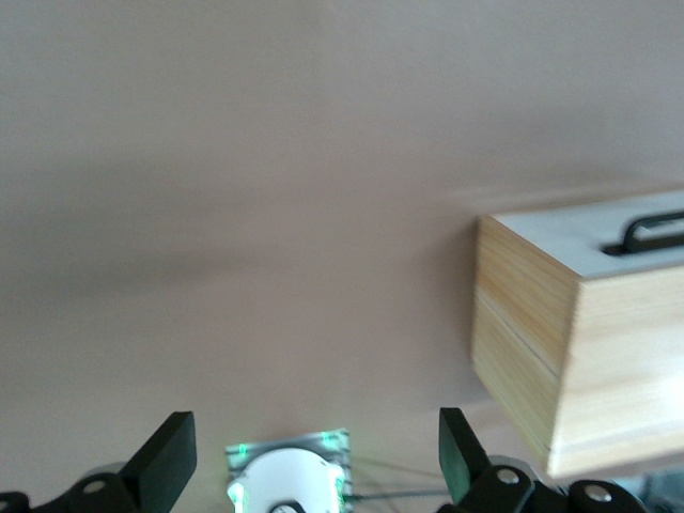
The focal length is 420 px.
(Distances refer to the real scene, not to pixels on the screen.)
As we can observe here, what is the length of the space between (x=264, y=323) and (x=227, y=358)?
7.7cm

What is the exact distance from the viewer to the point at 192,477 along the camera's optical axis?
665 millimetres

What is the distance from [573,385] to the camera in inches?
16.40

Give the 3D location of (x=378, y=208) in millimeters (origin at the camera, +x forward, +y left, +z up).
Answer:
(529, -43, 66)

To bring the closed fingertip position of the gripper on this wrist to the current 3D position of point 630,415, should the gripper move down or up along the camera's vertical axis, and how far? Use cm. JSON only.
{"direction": "down", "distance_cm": 10.6}

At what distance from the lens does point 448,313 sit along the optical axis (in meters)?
0.614

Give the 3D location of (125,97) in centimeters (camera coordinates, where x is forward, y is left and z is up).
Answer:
(43.3, 23.2, 17.2)

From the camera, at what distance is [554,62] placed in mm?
488

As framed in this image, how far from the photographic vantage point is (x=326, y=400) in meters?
0.645

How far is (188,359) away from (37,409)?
21.9cm

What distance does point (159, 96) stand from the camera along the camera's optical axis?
0.437 m

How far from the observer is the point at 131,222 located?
48.7cm

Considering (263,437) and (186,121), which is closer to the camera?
(186,121)

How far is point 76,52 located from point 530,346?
57.3cm

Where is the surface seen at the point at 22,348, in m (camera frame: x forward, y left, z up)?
(0.529, 0.416, -0.113)

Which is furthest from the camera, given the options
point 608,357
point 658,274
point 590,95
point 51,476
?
point 51,476

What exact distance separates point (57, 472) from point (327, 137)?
63.4 centimetres

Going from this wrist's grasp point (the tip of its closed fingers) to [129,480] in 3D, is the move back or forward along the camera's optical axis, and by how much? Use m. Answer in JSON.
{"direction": "back", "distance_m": 0.052}

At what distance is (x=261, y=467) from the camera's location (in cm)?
64.6

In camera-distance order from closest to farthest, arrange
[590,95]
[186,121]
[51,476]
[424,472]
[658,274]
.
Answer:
[658,274] < [186,121] < [590,95] < [51,476] < [424,472]

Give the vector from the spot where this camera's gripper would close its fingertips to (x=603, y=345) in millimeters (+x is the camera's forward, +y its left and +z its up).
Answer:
(238, -263, -21)

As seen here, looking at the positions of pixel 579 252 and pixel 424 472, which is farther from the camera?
pixel 424 472

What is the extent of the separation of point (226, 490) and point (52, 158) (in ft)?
1.851

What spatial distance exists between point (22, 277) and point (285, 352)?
1.107 feet

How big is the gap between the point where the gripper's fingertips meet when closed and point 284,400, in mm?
498

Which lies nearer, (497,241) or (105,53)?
(105,53)

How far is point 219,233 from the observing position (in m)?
0.509
